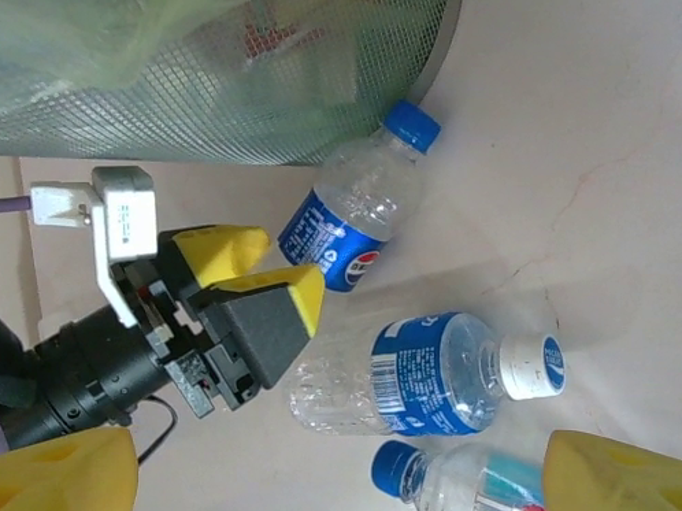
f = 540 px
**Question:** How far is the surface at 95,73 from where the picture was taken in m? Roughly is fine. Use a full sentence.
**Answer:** The distance between the lens and the surface at 95,73 is 0.16 m.

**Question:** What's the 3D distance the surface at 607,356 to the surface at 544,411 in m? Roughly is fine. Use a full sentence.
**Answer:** As the crow flies, the surface at 607,356 to the surface at 544,411 is 0.05 m.

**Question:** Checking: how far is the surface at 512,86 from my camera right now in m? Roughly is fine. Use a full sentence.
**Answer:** The depth of the surface at 512,86 is 0.29 m.

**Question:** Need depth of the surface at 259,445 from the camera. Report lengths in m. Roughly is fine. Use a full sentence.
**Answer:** Along the camera's viewing axis, the surface at 259,445 is 0.44 m out.

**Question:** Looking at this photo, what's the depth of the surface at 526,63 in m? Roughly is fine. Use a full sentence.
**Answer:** In this image, the depth of the surface at 526,63 is roughly 0.29 m.

